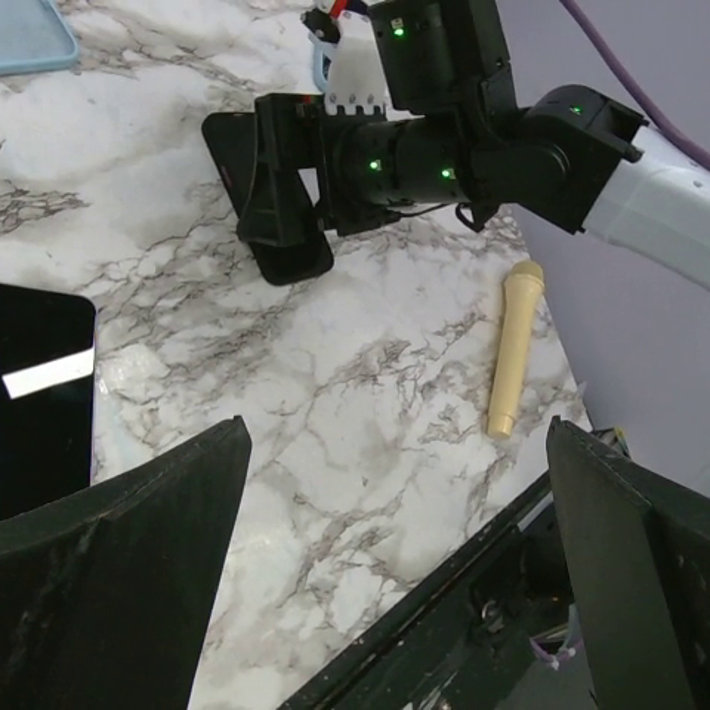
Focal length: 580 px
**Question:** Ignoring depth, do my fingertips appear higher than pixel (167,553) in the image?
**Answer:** Yes.

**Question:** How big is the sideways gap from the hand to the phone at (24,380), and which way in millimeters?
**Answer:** Close to 226mm to the left.

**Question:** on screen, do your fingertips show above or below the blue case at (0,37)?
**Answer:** In the photo, the fingertips are below the blue case at (0,37).

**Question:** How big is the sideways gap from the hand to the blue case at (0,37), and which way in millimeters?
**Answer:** Close to 269mm to the left.

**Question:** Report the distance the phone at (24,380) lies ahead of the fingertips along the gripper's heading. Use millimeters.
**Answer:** It's 126mm.

